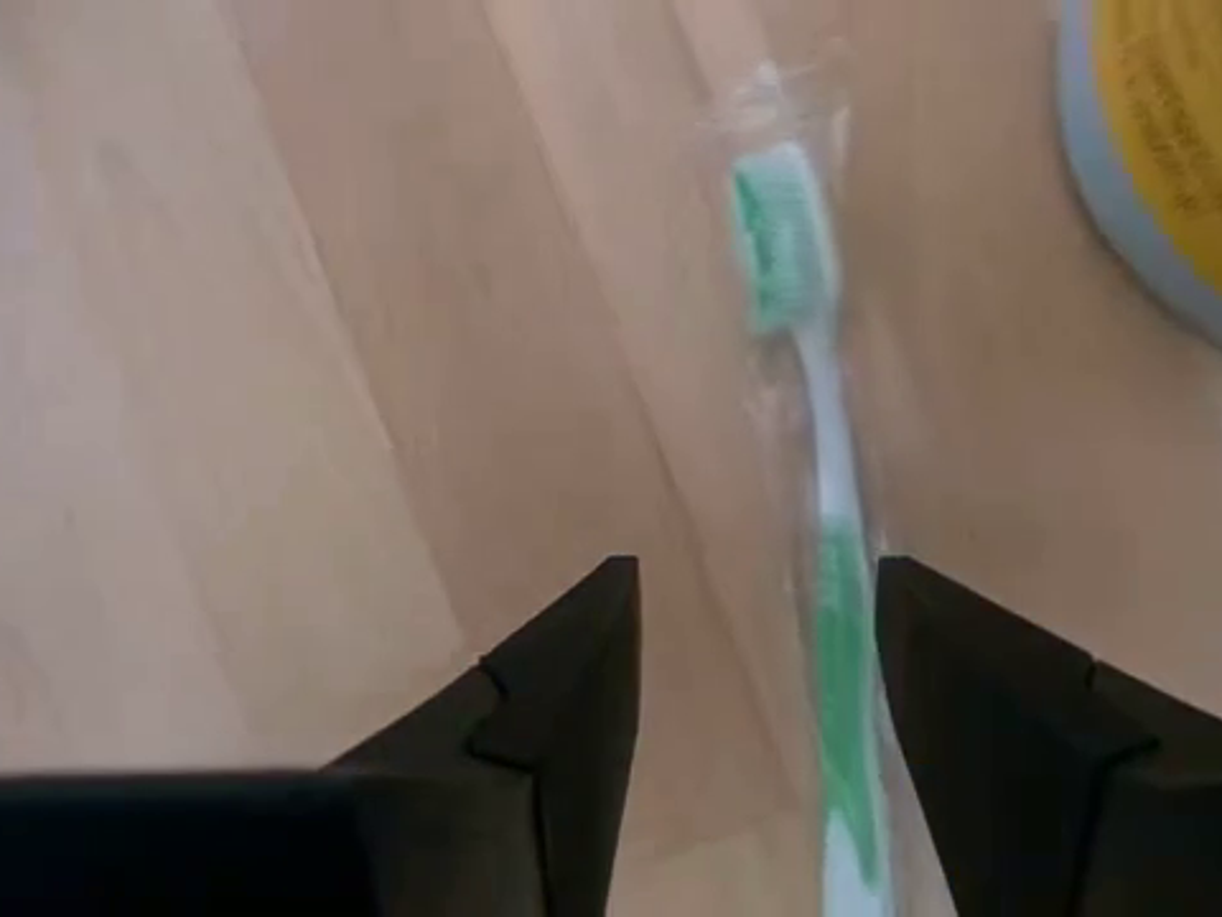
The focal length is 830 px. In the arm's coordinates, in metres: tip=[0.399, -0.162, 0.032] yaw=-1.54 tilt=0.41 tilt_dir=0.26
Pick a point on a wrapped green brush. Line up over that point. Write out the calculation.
Wrapped green brush: pixel (841, 612)
Where the gripper would land: (772, 562)
Error right in the picture ≈ 0.013 m
Error up in the picture ≈ -0.008 m
Picture right, in the arm's axes = (cos(yaw), sin(yaw)) = (cos(-1.54), sin(-1.54)) = (0.031, -1.000)
Picture up, in the arm's axes = (-sin(yaw), cos(yaw)) = (1.000, 0.031)
Move = error right · picture right + error up · picture up = 0.013 · (0.031, -1.000) + (-0.008) · (1.000, 0.031) = (-0.008, -0.013) m
Target = tip + move = (0.399, -0.162) + (-0.008, -0.013) = (0.391, -0.175) m
Distance to move = √((-0.008)² + (-0.013)²) = 0.015 m
Lined up already (within 0.02 m)? 0.015 < 0.02, so yes
